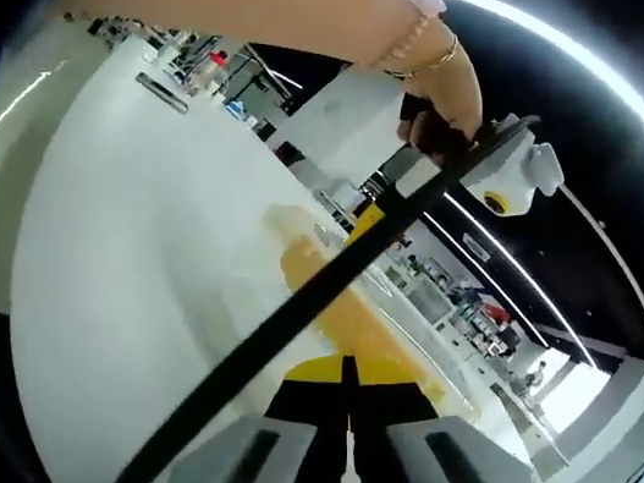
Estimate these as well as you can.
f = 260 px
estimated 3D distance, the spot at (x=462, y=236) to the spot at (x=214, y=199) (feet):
17.7
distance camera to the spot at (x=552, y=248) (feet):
8.4
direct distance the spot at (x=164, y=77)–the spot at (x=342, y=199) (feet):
7.8
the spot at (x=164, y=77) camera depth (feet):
1.9
